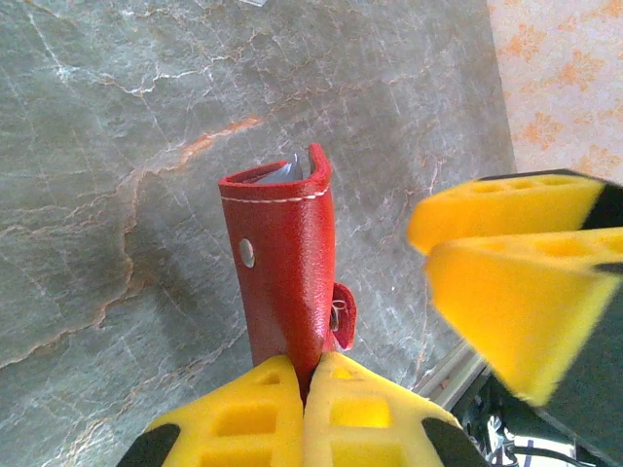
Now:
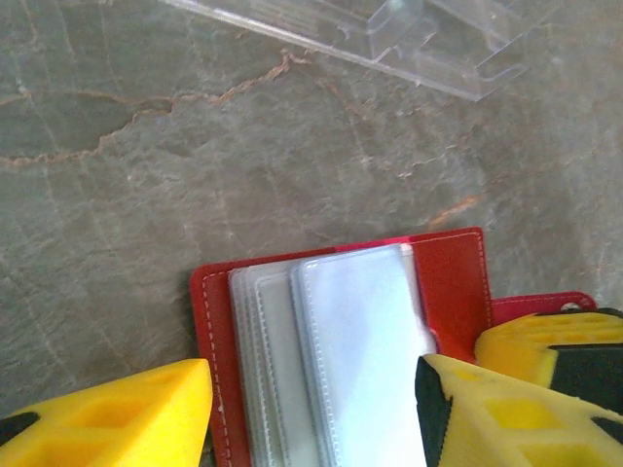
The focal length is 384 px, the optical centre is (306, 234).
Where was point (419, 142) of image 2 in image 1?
[163, 51]
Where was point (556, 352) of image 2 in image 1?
hidden
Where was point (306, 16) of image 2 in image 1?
out of view
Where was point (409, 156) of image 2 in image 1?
[147, 67]
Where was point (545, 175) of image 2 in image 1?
[363, 93]
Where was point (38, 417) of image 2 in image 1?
on the gripper
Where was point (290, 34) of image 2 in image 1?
out of view
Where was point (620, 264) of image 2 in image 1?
[456, 181]
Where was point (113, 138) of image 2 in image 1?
out of view
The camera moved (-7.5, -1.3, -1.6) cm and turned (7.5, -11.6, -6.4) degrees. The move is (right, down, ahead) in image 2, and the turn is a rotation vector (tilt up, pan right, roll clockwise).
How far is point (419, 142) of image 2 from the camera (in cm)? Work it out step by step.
Same point in image 1: (163, 51)
Lens distortion: small
With the camera's turn undone = (163, 51) rotated by (-7.5, 11.6, 6.4) degrees = (267, 107)
Shift in x = 267 - 419 = -152 px
Pixels from centre = 267 - 306 = -39 px
Depth = (focal length * move right - pixels from centre * move ahead) / shift = (384 * (-7.5) - (-39) * (-1.6)) / (-152) = (-2880 - 62.4) / (-152) = -2942.4 / (-152) = 19.4 cm
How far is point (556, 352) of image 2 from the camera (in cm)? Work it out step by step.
Same point in image 1: hidden, so can't triangulate
Depth by eye ≈ 15.5 cm
